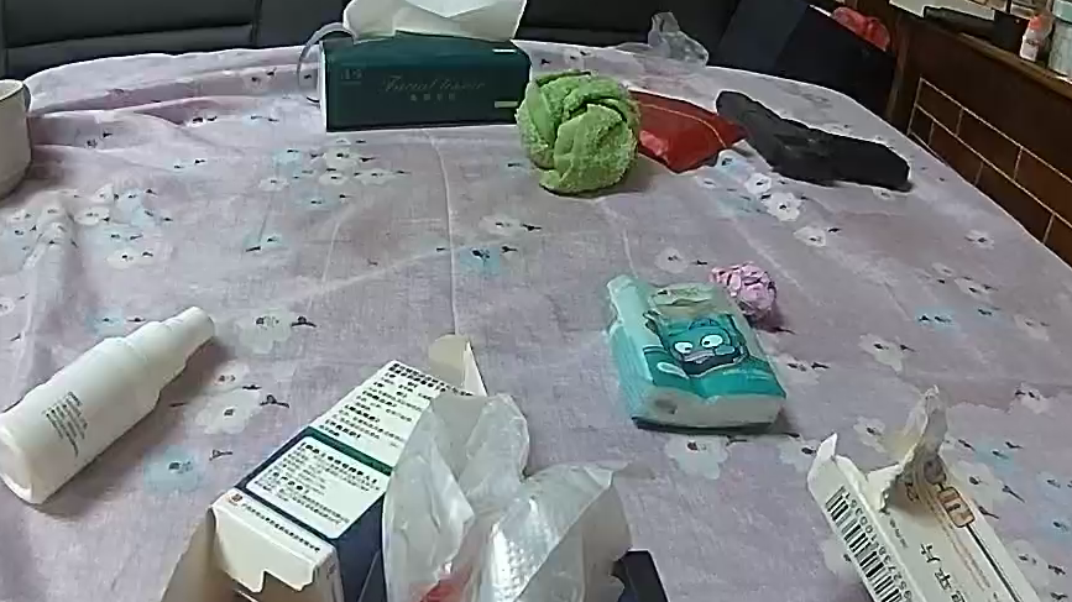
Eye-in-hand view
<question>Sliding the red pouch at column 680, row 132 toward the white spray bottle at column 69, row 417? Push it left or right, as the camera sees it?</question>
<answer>left</answer>
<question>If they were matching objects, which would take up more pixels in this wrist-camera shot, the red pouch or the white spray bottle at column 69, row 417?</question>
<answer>the white spray bottle</answer>
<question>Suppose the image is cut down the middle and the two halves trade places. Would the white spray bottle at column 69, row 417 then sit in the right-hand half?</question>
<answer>yes</answer>
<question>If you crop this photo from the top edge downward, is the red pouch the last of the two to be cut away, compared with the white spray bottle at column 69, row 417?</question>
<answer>no</answer>
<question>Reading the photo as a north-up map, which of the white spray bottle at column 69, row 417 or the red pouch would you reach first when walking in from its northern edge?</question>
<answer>the red pouch</answer>
